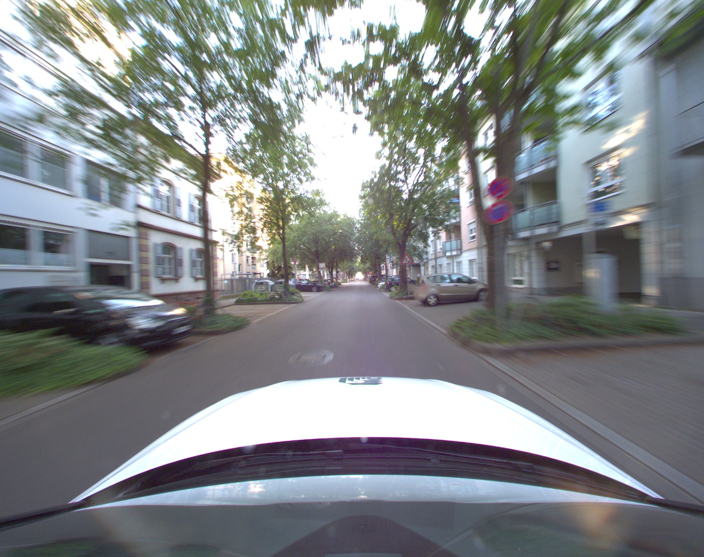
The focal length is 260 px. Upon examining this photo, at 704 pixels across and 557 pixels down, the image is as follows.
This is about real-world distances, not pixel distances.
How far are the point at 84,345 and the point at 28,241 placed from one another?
9.62m

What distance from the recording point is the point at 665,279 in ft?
25.2

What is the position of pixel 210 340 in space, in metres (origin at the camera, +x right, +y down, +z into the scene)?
(-4.24, 1.81, 7.63)

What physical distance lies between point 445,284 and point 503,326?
7.79 meters

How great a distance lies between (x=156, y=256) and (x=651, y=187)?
20.6m

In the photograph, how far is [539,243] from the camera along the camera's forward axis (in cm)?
1332

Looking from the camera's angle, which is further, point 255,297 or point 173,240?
point 255,297

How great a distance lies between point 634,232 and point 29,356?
15.3m

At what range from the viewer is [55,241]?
33.8ft

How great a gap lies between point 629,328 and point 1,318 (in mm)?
13180

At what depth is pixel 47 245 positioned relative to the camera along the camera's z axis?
10293mm

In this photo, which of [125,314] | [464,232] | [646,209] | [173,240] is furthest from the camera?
[464,232]

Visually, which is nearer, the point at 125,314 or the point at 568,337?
the point at 568,337

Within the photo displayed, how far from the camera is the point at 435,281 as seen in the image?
13.1 meters

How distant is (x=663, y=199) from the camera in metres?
7.72

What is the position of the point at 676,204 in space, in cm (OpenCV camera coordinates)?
(896, -200, 737)

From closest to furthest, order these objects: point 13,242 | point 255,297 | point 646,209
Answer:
point 646,209 < point 13,242 < point 255,297

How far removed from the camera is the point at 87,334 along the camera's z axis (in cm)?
558

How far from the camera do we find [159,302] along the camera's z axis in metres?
7.13

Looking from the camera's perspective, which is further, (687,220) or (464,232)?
(464,232)

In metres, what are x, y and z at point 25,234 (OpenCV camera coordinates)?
(-13.02, -1.63, 10.35)

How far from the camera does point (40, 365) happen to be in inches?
167

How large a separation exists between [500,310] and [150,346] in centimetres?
764
